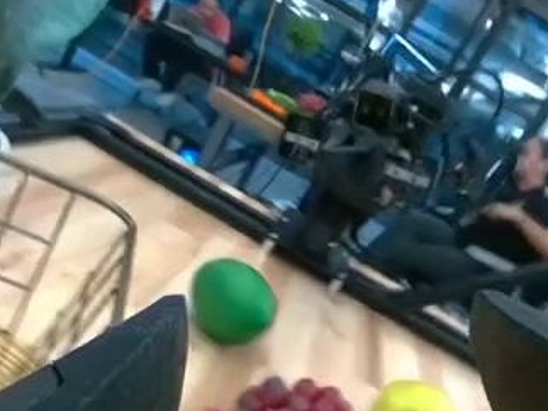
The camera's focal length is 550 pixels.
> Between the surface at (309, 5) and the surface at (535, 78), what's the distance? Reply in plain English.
Straight-line distance, the surface at (309, 5) to the surface at (535, 78): 1.64 m.
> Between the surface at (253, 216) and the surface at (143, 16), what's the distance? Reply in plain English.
Straight-line distance, the surface at (253, 216) to the surface at (143, 16): 3.67 m.
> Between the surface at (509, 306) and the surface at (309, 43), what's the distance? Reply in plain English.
Straight-line distance, the surface at (509, 306) to the surface at (309, 43): 4.00 m.
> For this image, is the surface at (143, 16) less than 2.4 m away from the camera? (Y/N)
N.
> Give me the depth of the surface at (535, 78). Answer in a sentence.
From where the picture was taken, the surface at (535, 78) is about 3.80 m away.
